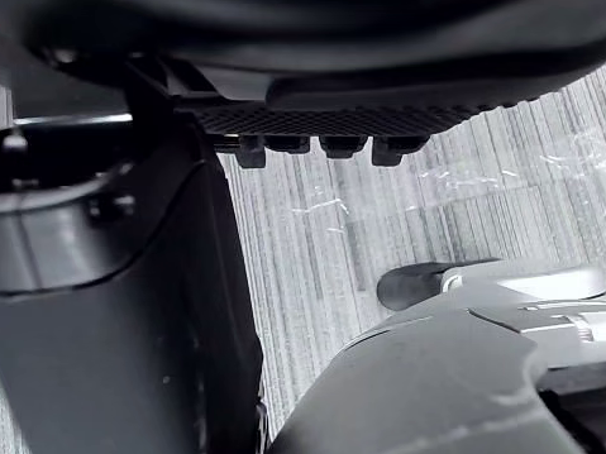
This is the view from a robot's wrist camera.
Going by depth from the camera, is the spot at x=144, y=430 the nearer one relative to the spot at x=581, y=218? Reply YES or NO.
=> YES
The spot at x=38, y=398 is less than 40 mm from camera, true? Reply YES or NO.
=> NO
distance the spot at x=581, y=218 and the spot at x=381, y=382
I need it in millimetres. Number only.
=> 560
In this picture, how far from the camera is the spot at x=381, y=382 in millimetres? Number only.
=> 96
The spot at x=303, y=441 or the spot at x=246, y=291: which one is nearer the camera?
=> spot at x=303, y=441
What distance is the spot at x=416, y=130 from the camera at in millimetres? Number only.
=> 88
